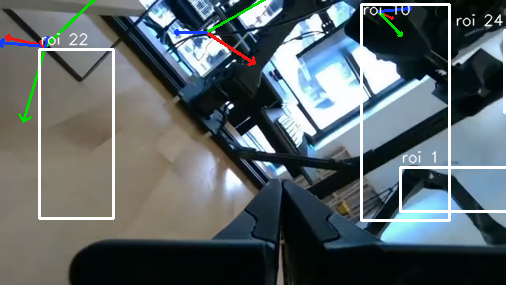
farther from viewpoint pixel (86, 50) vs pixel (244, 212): pixel (86, 50)
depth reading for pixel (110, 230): 0.276 m
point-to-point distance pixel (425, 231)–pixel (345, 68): 2.241 m
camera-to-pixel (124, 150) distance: 0.362 m
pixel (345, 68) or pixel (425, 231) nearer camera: pixel (425, 231)
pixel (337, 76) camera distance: 3.547 m
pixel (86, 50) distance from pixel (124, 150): 0.198 m
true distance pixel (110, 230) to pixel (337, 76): 3.674 m
